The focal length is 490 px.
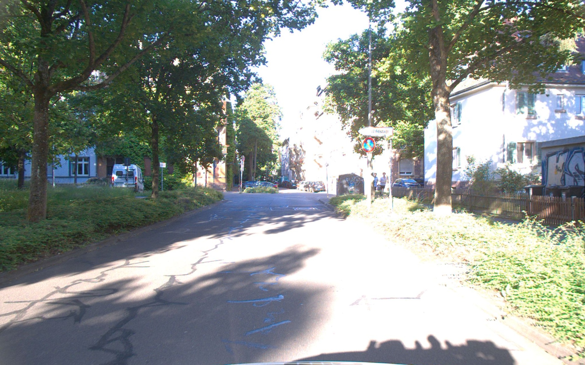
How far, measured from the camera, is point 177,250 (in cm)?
1130

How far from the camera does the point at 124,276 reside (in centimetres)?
814

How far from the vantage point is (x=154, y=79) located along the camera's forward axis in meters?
20.8

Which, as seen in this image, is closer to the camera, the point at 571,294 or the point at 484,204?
the point at 571,294

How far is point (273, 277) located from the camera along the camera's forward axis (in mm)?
8012

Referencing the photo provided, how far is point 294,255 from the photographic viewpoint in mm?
10470

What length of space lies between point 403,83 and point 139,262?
16627 mm

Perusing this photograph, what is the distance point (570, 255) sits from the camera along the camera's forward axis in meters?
6.21

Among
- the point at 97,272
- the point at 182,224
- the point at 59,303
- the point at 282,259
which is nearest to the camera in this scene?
the point at 59,303

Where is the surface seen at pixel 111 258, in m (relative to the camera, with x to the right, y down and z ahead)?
(-3.85, 1.57, 10.21)

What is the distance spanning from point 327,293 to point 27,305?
3.91m

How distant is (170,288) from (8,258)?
3379 mm

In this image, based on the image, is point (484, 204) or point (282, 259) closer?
point (282, 259)

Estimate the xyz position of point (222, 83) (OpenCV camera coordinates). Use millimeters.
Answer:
(-3372, -4114, 22094)

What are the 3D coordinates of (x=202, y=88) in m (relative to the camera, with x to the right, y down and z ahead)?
(-4.15, -3.79, 21.56)

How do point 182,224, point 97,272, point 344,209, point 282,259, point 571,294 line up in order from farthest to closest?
1. point 344,209
2. point 182,224
3. point 282,259
4. point 97,272
5. point 571,294

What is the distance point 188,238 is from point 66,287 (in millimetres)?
6158

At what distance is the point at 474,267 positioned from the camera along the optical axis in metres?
7.27

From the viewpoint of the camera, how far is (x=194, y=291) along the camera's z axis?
7014 millimetres

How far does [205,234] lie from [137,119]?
30.8 feet

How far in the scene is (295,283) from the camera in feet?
25.0

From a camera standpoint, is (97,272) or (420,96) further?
(420,96)

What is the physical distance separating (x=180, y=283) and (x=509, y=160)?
2564 cm
